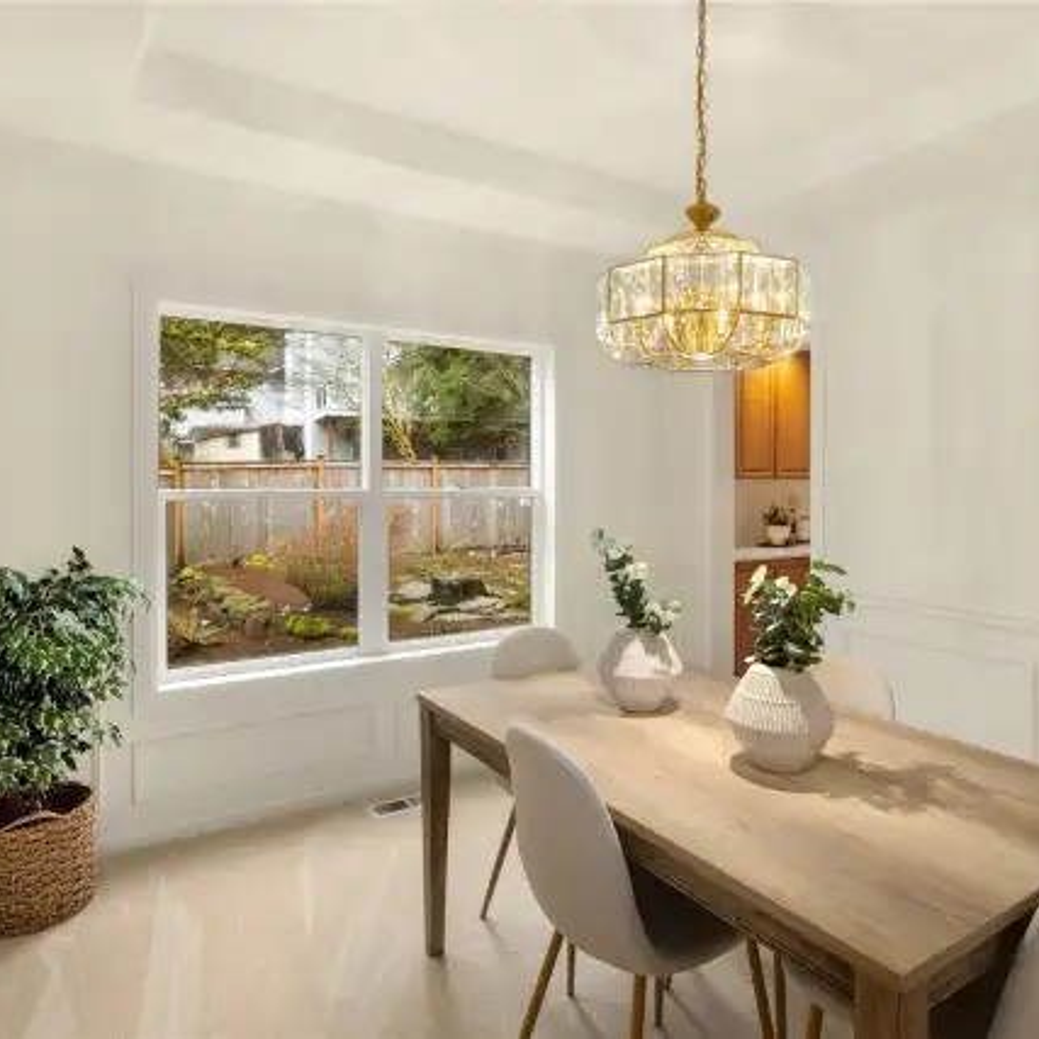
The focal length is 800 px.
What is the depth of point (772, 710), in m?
1.679
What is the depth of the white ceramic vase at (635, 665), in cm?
210.3
